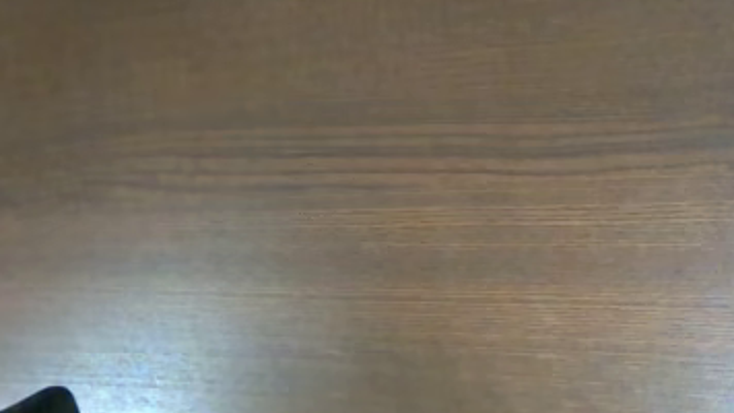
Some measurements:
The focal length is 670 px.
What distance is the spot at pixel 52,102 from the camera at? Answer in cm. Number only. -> 46.7
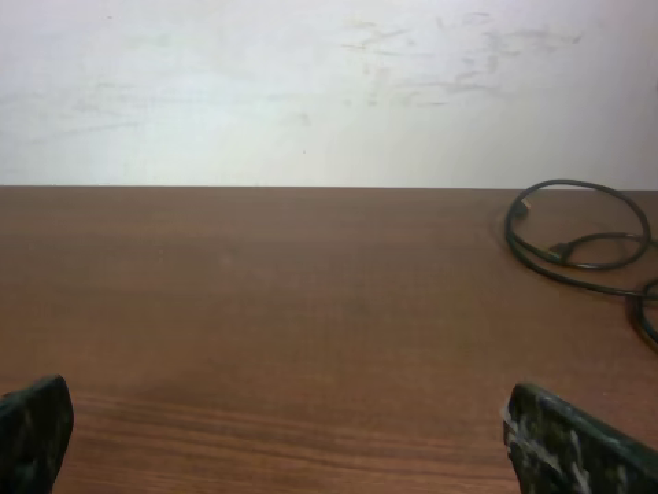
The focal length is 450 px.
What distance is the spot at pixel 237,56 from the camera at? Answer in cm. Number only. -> 54.8
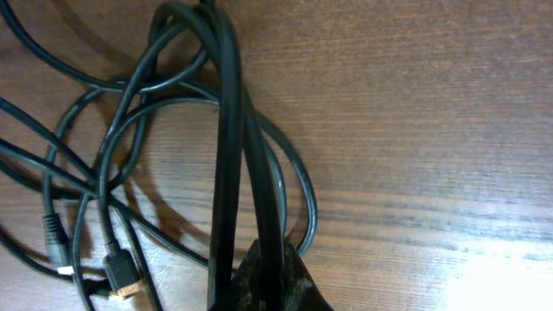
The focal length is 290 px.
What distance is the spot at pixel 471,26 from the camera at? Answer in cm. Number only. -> 12.4
